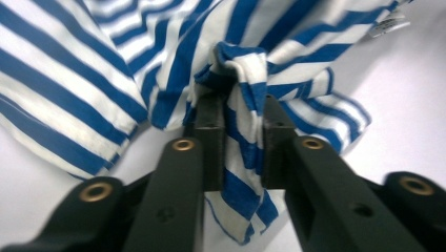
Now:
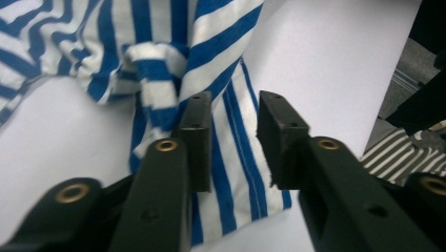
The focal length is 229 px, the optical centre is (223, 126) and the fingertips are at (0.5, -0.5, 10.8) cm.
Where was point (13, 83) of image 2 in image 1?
[125, 128]
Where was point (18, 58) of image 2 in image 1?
[132, 100]
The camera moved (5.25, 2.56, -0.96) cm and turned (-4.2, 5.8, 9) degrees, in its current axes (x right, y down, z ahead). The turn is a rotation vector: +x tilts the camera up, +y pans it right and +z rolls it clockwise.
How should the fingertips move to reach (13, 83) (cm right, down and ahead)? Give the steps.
In image 1: (125, 128)
Lens distortion: small
Corrected for the turn = (125, 128) rotated by (4.2, -5.8, -9) degrees = (97, 129)
Disparity in x = 97 − 13 = 84 px
Pixels from centre = 97 − 223 = -126 px
Depth = (focal length × move right − pixels from centre × move ahead) ÷ disparity = (229 × 5.25 − (-126) × (-0.96)) ÷ 84 = (1202.25 − 120.96) ÷ 84 = 1081.29 ÷ 84 = 12.9 cm
Right of the camera ≈ -12.0 cm
Down from the camera ≈ -2.4 cm
Offset = (right, down, depth) − fingertips = (-12.0, -2.4, 12.9) − (0.5, -0.5, 10.8) = (-12.5, -1.9, 2.1) cm
Would closing now pinch that exact spot? no
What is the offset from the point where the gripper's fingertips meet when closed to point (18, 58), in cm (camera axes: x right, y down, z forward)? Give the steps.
In image 1: (132, 100)
Lens distortion: small
Corrected for the turn = (132, 100) rotated by (4.2, -5.8, -9) degrees = (98, 99)
Disparity in x = 98 − 18 = 80 px
Pixels from centre = 98 − 223 = -125 px
Depth = (focal length × move right − pixels from centre × move ahead) ÷ disparity = (229 × 5.25 − (-125) × (-0.96)) ÷ 80 = (1202.25 − 120) ÷ 80 = 1082.25 ÷ 80 = 13.5 cm
Right of the camera = (x − centre x) × depth ÷ focal length = (18 − 223) × 13.5 ÷ 229 = -12.1 cm
Down from the camera = (y − centre y) × depth ÷ focal length = (58 − 126) × 13.5 ÷ 229 = -4.0 cm
Offset = (right, down, depth) − fingertips = (-12.1, -4.0, 13.5) − (0.5, -0.5, 10.8) = (-12.6, -3.5, 2.7) cm
Would closing now pinch that exact spot? no
